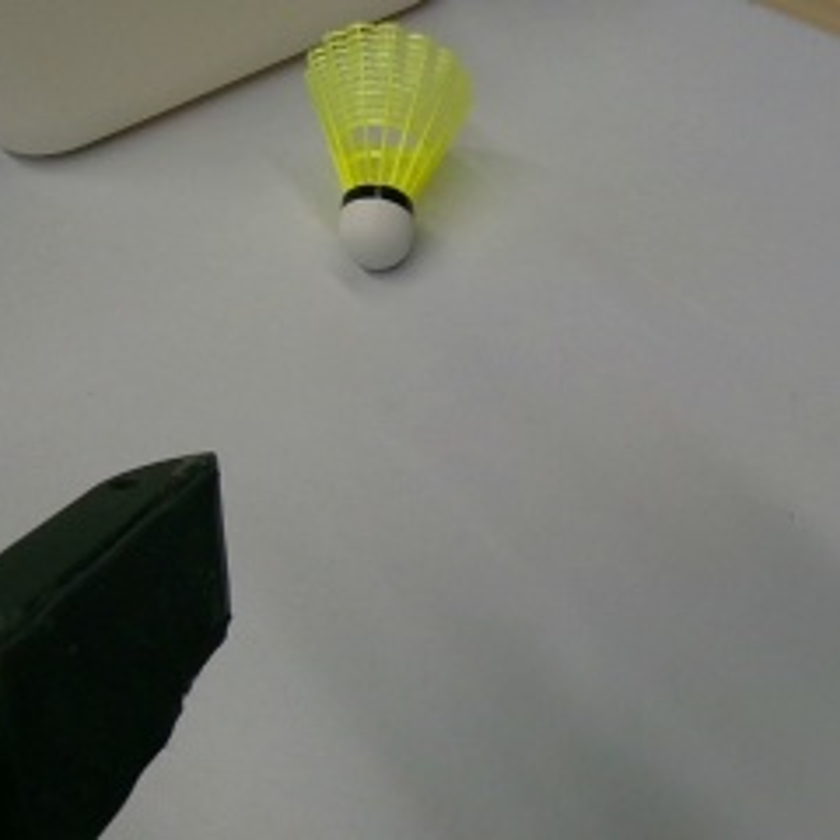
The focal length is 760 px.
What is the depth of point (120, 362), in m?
0.26
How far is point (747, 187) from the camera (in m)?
0.31
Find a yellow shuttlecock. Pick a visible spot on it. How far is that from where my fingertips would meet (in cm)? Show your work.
Where the fingertips would meet: at (580, 464), depth ≈ 11.2 cm
Yellow shuttlecock: at (383, 78), depth ≈ 27.3 cm
Ahead = object depth - fingertip depth = 27.3 - 11.2 = 16.1 cm
Right of the fingertips ≈ -5.8 cm
Down from the fingertips ≈ -12.9 cm
Total distance = √(ahead² + right² + down²) = √(16.1² + (-5.8)² + (-12.9)²) = 21.4 cm
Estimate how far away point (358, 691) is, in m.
0.19
